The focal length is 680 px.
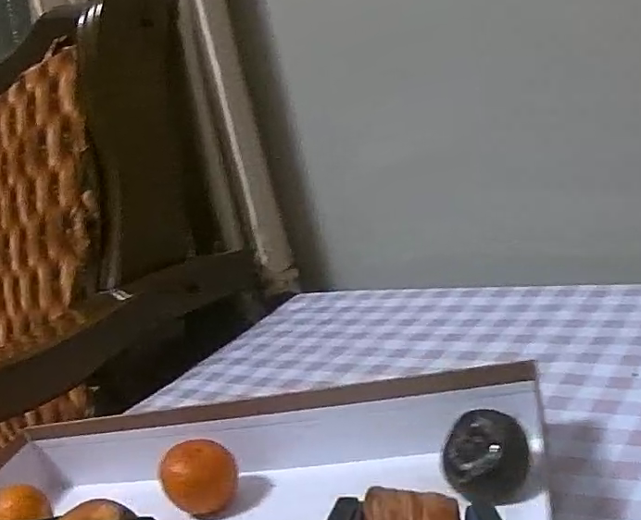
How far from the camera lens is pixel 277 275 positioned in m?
0.748

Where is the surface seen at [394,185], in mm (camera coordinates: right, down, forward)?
(70, -73, 670)

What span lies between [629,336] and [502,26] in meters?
0.288

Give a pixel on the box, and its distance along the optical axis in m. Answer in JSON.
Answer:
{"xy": [284, 406], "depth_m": 0.358}

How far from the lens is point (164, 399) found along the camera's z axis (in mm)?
533

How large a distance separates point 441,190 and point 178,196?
0.898ft

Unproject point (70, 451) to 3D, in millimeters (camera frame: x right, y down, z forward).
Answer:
(-160, 115, 405)

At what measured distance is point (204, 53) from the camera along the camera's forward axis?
711mm

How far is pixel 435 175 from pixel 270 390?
266mm

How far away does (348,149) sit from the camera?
2.276 feet

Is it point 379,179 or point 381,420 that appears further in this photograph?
point 379,179

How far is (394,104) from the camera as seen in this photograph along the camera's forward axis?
64.5cm

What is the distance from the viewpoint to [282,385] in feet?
1.643

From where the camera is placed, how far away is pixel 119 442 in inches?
15.37

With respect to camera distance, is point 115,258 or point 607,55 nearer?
point 607,55

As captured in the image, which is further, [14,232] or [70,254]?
[14,232]

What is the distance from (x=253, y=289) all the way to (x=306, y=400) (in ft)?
1.259

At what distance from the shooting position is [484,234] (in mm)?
621
